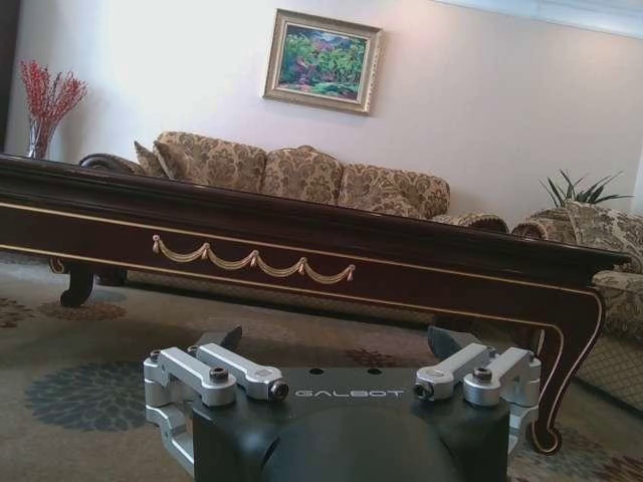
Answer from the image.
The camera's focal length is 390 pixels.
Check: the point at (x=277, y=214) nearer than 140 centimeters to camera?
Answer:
Yes
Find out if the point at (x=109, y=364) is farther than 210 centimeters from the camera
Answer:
No
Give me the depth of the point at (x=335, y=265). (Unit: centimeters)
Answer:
88.6 centimeters
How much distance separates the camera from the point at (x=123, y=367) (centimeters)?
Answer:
107.0 centimeters
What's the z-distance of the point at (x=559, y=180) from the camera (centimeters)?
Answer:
301.7 centimeters
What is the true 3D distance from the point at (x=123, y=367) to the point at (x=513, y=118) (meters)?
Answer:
3.079 meters
